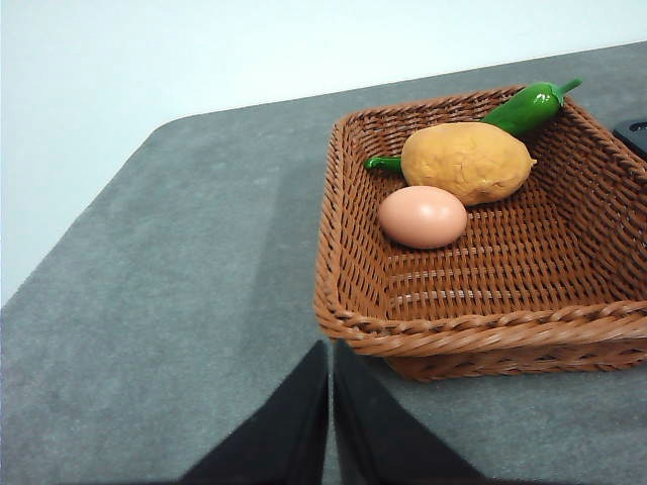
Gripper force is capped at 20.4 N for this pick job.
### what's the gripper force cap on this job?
The gripper force is capped at 20.4 N.

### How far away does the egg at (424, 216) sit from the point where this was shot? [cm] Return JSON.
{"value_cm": 30.1}

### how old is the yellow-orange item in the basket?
Can't tell from the photo.

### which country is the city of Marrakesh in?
Marrakesh is in Morocco.

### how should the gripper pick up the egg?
Close slowly around its middle with light force so the shell doesn't crack if it's real.

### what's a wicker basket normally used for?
It's for holding, storing or carrying things like produce or bread.

